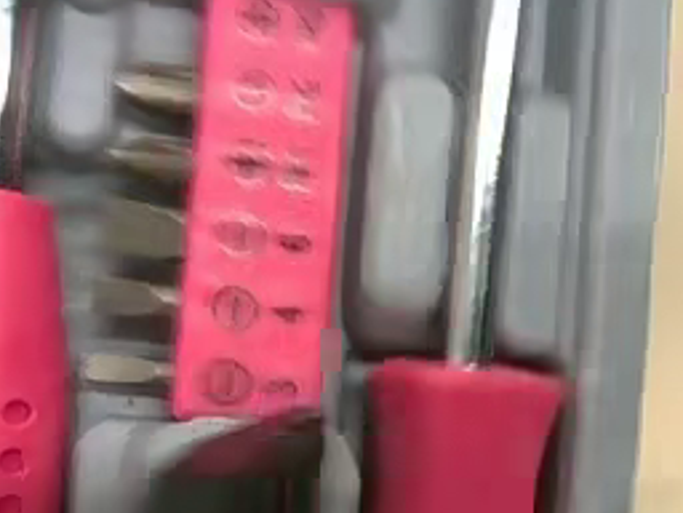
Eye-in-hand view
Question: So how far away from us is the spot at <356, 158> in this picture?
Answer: 13.0cm

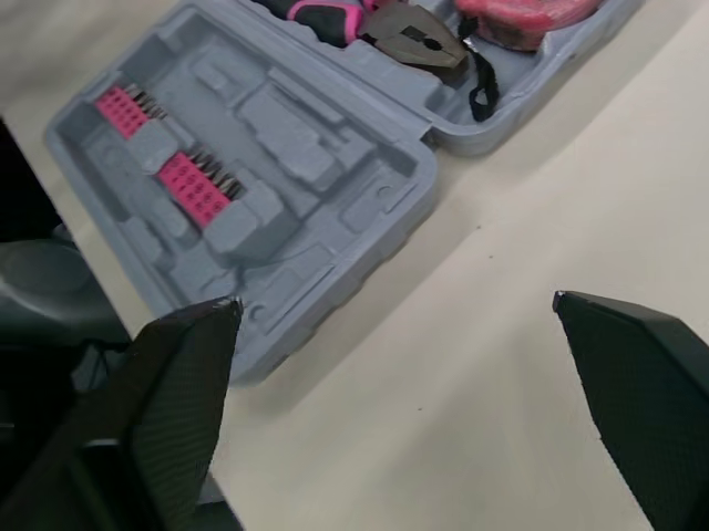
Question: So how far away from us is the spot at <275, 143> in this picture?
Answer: 19.3cm

